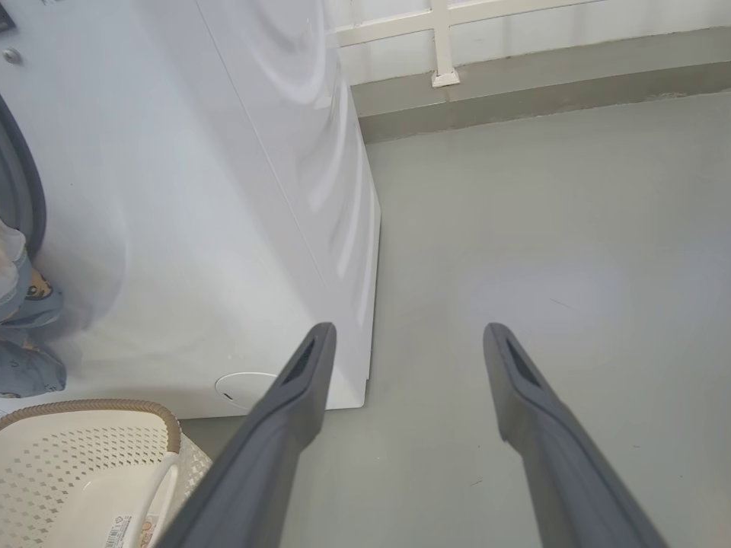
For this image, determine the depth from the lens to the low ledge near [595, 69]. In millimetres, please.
The picture puts the low ledge near [595, 69] at a depth of 865 millimeters.
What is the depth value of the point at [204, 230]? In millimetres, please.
In camera coordinates, the point at [204, 230] has a depth of 266 millimeters.
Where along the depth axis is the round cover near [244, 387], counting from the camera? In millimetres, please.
The round cover near [244, 387] lies at roughly 422 millimeters from the camera.
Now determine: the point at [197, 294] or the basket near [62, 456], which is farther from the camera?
Of the point at [197, 294] and the basket near [62, 456], the one sitting further away is the basket near [62, 456].
